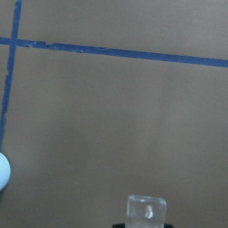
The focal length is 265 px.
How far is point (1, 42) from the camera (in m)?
0.377
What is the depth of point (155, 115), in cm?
35.2
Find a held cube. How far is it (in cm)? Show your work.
Position in the image: (146, 213)
Opposite edges: (126, 215), (165, 218)
Size in the image = √((165 − 126)² + (218 − 215)²) = 39 px
Real size ≈ 2.3 cm
Depth = focal length × real size ÷ size in the image = 265 × 2.3 ÷ 39 = 15.6 cm
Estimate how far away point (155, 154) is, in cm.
35.0
